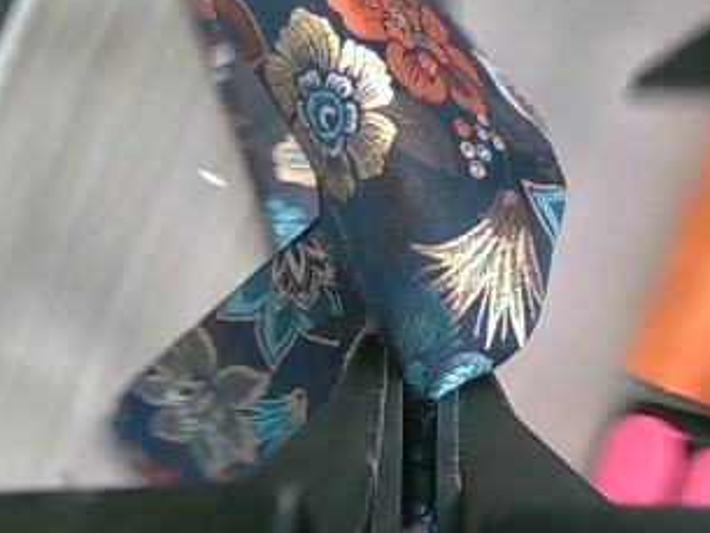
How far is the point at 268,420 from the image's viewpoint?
149 mm

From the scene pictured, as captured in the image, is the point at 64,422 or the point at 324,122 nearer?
the point at 324,122

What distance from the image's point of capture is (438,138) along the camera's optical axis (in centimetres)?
11.6

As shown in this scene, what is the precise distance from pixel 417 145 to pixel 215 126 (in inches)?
11.71

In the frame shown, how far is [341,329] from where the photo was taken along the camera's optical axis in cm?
14.7

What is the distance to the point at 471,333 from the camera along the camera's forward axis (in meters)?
0.113

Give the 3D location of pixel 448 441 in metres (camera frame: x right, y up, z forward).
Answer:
(0.010, -0.019, 0.100)

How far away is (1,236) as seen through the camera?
0.361 m

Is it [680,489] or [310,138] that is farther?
[680,489]

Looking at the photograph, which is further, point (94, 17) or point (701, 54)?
point (701, 54)

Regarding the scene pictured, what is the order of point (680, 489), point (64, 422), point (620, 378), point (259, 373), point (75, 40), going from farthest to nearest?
point (620, 378) → point (680, 489) → point (64, 422) → point (75, 40) → point (259, 373)

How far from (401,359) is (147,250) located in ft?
0.975

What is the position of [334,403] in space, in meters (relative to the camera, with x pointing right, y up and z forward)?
(-0.002, -0.017, 0.113)

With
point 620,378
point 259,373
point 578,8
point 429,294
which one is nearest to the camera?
point 429,294

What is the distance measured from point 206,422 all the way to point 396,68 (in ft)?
0.225

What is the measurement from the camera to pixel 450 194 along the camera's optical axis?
0.115m

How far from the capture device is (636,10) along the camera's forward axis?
546mm

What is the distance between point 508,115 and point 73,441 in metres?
0.324

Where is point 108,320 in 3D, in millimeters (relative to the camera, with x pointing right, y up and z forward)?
(-103, -22, 395)

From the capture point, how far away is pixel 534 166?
0.401 ft

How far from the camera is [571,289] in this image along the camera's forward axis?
575 millimetres

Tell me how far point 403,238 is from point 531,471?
3.6cm
